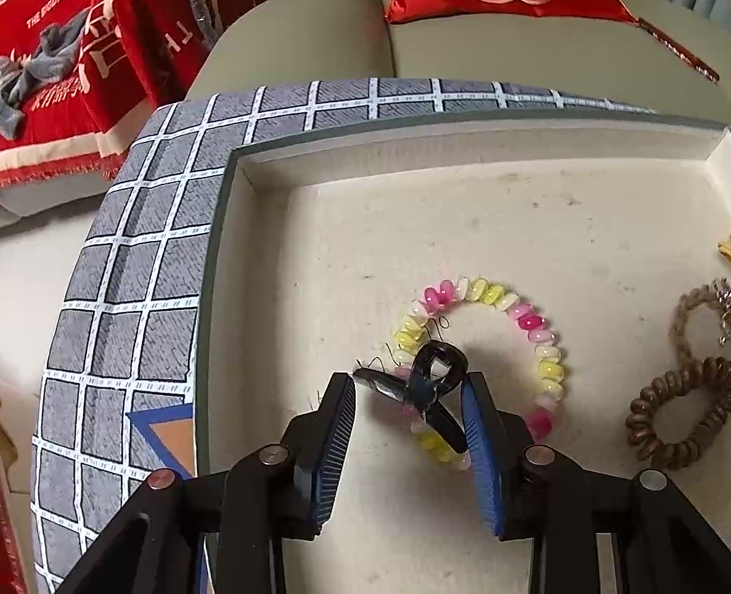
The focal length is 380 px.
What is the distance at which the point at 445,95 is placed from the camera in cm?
20.6

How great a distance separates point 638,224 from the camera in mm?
152

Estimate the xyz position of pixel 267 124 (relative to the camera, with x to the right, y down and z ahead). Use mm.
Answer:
(-64, -108, 218)

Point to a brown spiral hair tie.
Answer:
(682, 419)

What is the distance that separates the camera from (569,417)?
123mm

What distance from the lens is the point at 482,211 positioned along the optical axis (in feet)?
0.544

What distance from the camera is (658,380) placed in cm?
11.3

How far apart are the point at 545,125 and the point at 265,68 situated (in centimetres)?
30.7

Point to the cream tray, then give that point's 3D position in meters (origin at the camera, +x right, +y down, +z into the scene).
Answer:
[466, 210], at (0.046, -0.040, 0.167)

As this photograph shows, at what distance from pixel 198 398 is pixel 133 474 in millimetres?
79

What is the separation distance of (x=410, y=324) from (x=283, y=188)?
9.7 cm

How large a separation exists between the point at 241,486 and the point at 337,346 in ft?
0.279

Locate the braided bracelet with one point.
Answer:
(688, 321)

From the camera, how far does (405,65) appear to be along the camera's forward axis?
0.400m

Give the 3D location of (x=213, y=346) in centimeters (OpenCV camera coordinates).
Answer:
(-5.6, 1.8, 13.1)

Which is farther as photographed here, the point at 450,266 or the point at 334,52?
the point at 334,52

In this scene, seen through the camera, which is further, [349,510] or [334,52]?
[334,52]

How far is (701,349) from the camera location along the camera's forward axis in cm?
12.0

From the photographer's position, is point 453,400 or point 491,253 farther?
point 491,253

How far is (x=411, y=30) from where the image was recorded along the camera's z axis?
0.441 metres
